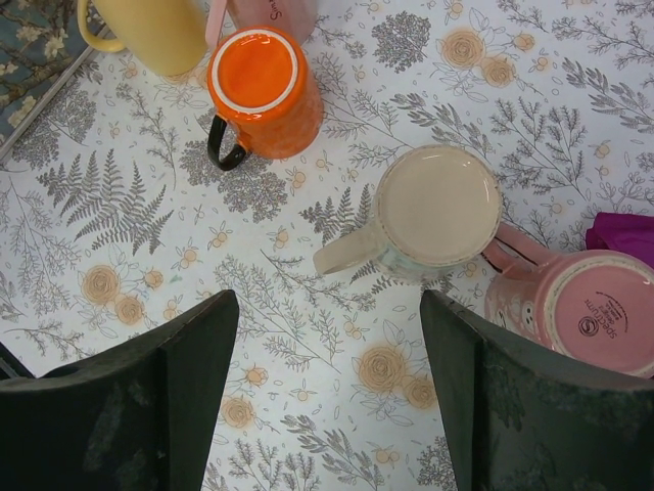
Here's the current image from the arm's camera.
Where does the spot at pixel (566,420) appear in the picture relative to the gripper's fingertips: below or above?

Below.

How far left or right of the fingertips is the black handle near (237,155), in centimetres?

Left 8.6 cm.

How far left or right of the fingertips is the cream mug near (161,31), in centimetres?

Left 14.8 cm.

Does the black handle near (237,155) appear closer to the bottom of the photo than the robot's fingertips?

No.

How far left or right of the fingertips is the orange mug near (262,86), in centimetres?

Left 5.2 cm.

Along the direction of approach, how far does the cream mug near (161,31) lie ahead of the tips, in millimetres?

297 mm.

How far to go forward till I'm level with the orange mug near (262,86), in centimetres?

21.9 cm.

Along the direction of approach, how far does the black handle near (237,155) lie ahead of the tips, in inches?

9.1 in.

